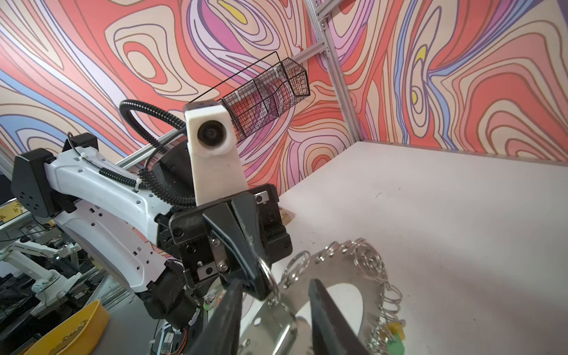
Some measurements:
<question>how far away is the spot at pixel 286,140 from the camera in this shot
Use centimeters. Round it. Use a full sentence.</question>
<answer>The spot at pixel 286,140 has a depth from the camera of 78 centimeters.</answer>
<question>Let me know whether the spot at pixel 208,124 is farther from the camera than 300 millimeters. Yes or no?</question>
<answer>no</answer>
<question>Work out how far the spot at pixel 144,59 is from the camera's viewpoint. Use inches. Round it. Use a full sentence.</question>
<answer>The camera sees the spot at pixel 144,59 at a depth of 23 inches.</answer>
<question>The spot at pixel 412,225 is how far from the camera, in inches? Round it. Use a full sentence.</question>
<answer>The z-distance from the camera to the spot at pixel 412,225 is 16 inches.</answer>
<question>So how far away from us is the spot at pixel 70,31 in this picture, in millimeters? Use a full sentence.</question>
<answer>The camera sees the spot at pixel 70,31 at a depth of 519 millimeters.</answer>
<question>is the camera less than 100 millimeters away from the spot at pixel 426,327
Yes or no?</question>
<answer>no</answer>
